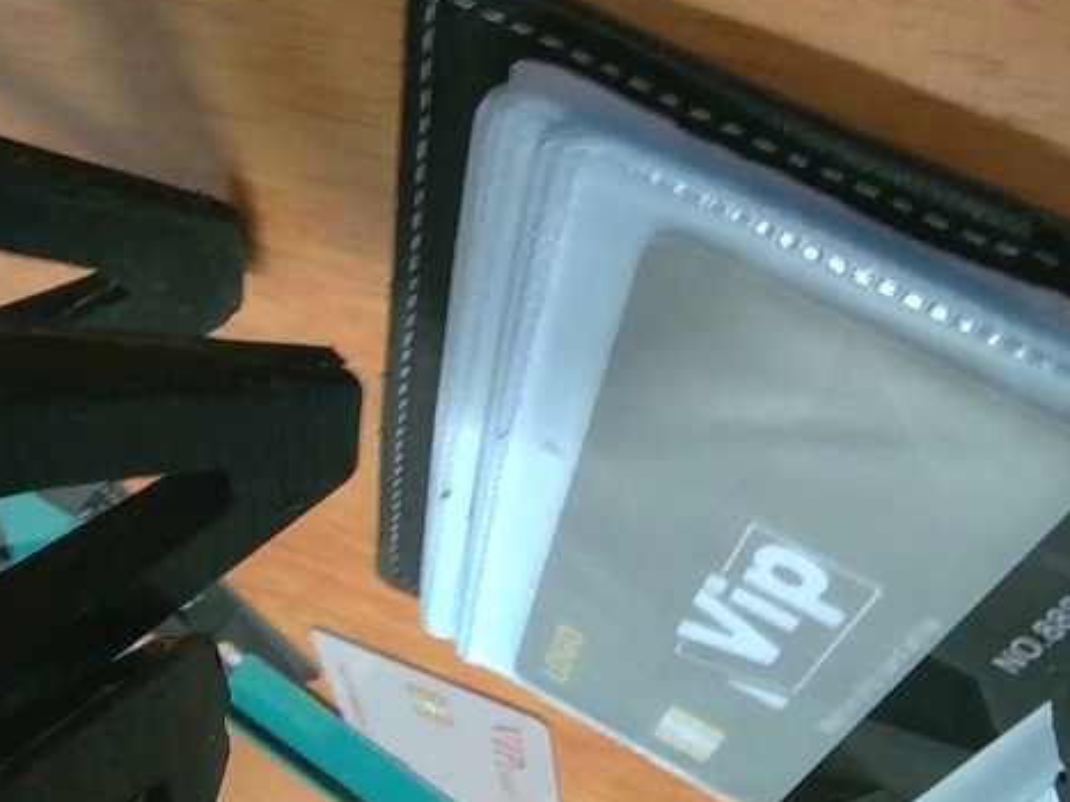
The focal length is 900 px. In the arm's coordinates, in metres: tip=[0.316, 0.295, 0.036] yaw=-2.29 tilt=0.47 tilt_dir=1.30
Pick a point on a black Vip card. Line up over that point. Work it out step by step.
Black Vip card: at (816, 528)
Going straight down, the gripper lands at: (674, 608)
Gap right in the picture ≈ 0.014 m
Gap up in the picture ≈ 0.019 m
Picture right, in the arm's axes = (cos(yaw), sin(yaw)) = (cos(-2.29), sin(-2.29)) = (-0.659, -0.752)
Picture up, in the arm's axes = (-sin(yaw), cos(yaw)) = (0.752, -0.659)
Move = gap right × picture right + gap up × picture up = 0.014 × (-0.659, -0.752) + 0.019 × (0.752, -0.659) = (0.005, -0.023) m
New position = tip + move = (0.316, 0.295) + (0.005, -0.023) = (0.321, 0.272) m
Length of the move = √(0.005² + (-0.023)²) = 0.024 m
Lined up to begin with (within 0.02 m)? 0.024 ≥ 0.02, so no
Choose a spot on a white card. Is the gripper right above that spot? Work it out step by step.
White card: at (470, 745)
Going straight down, the gripper lands at: (674, 608)
Gap right in the picture ≈ -0.049 m
Gap up in the picture ≈ -0.088 m
Picture right, in the arm's axes = (cos(yaw), sin(yaw)) = (cos(-2.29), sin(-2.29)) = (-0.659, -0.752)
Picture up, in the arm's axes = (-sin(yaw), cos(yaw)) = (0.752, -0.659)
Move = gap right × picture right + gap up × picture up = -0.049 × (-0.659, -0.752) + (-0.088) × (0.752, -0.659) = (-0.034, 0.095) m
New position = tip + move = (0.316, 0.295) + (-0.034, 0.095) = (0.282, 0.390) m
Length of the move = √((-0.034)² + 0.095²) = 0.101 m
Lined up (within 0.02 m)? 0.101 ≥ 0.02, so no
